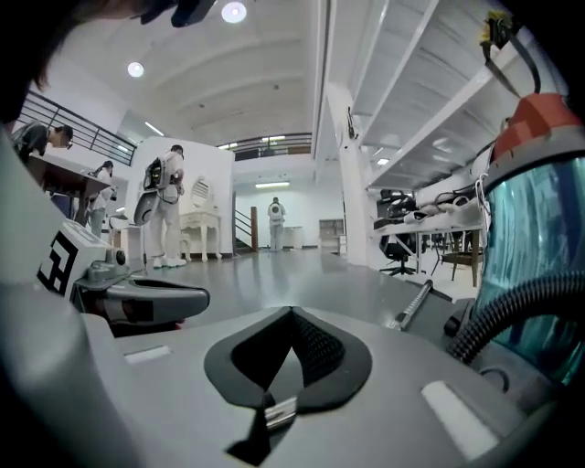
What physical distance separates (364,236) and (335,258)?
801mm

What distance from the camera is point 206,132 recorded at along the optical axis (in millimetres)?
4081

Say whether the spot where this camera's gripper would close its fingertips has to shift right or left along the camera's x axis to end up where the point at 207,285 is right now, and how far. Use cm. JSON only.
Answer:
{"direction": "left", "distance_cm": 54.6}

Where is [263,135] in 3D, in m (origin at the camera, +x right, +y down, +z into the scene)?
(-1.075, -3.871, 4.519)

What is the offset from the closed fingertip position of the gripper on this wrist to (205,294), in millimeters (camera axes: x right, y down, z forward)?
(-82, 6, 16)

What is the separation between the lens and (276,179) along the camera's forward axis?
16.675ft

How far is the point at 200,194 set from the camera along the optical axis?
234.5 cm

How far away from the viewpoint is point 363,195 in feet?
3.795

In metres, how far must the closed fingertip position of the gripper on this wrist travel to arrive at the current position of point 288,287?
0.704

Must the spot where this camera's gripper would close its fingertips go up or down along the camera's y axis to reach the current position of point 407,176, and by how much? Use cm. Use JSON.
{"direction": "up", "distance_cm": 53.7}

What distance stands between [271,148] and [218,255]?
13.166 ft

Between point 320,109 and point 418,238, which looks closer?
point 418,238

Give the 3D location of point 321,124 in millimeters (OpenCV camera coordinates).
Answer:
(561, -2156, 2189)

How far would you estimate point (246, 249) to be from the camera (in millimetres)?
3608

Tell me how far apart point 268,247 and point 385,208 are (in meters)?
4.227

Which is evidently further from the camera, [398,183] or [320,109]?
[320,109]

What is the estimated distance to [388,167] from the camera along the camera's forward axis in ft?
2.427

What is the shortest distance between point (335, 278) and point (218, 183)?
8.633 feet

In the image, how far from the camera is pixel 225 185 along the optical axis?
7.874ft

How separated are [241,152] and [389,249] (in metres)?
5.274

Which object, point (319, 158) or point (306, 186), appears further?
point (306, 186)

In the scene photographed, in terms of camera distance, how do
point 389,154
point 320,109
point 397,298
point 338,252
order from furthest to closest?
point 338,252 → point 389,154 → point 320,109 → point 397,298

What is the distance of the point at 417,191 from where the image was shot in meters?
1.104

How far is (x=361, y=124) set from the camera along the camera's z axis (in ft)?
3.774

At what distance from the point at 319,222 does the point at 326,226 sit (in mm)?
312

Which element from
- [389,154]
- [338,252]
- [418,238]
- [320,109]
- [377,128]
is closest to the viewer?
[377,128]

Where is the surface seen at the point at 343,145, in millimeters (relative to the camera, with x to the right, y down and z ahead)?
(551, -984, 1278)
